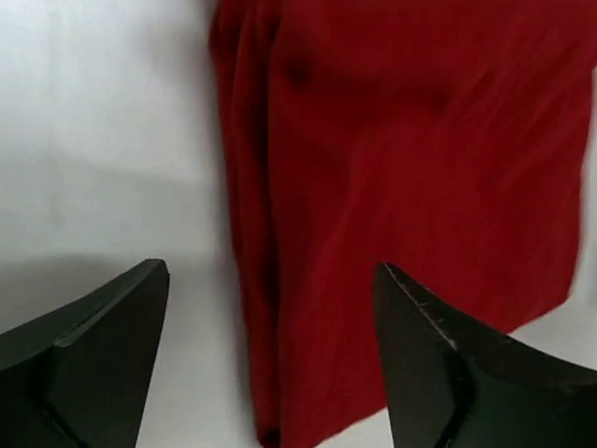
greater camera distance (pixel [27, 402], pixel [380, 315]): pixel [380, 315]
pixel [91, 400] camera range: 9.4 cm
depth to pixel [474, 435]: 6.9 cm
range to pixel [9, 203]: 14.7 cm
